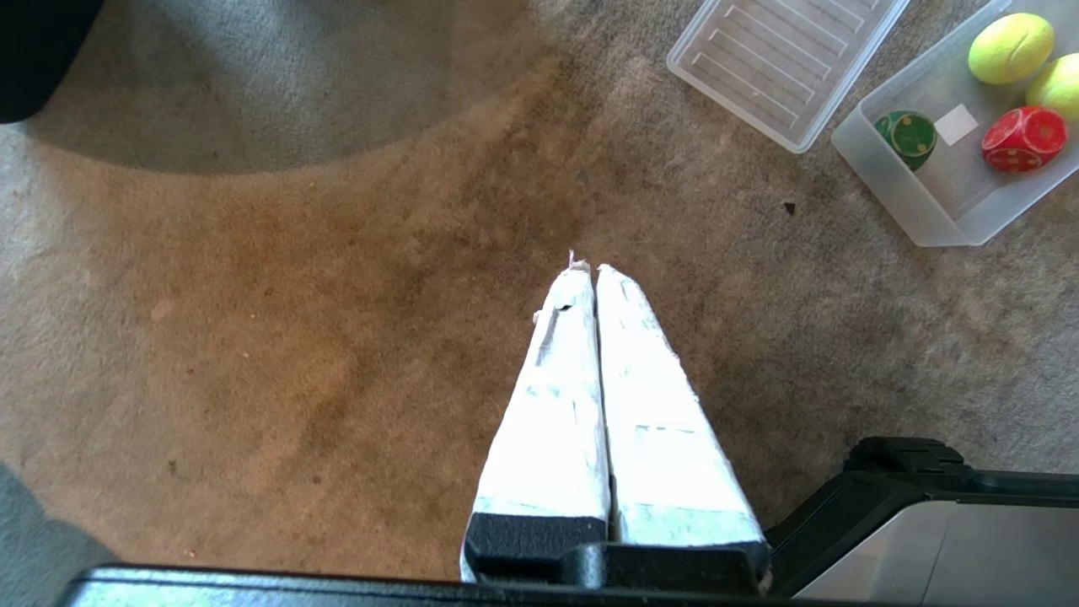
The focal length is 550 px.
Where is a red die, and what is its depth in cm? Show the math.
Location: (1024, 140)
Edge pixels: (1018, 109), (1031, 170)
Apparent size = √((1031 - 1018)² + (170 - 109)²) = 62 px
Physical size ≈ 6.4 cm
Depth = focal length × physical size / apparent size = 550 × 6.4 / 62 = 56.8 cm
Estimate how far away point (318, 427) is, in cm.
59.2
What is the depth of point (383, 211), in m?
0.604
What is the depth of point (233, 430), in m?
0.595
